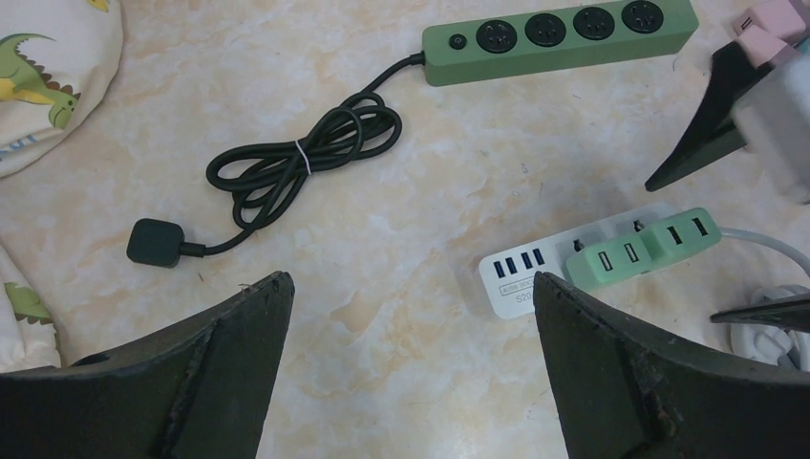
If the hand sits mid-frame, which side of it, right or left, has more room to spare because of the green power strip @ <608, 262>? left
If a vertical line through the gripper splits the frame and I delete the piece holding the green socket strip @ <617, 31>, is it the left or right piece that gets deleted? right
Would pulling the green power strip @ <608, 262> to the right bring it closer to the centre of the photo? no
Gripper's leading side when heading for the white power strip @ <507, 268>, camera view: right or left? right
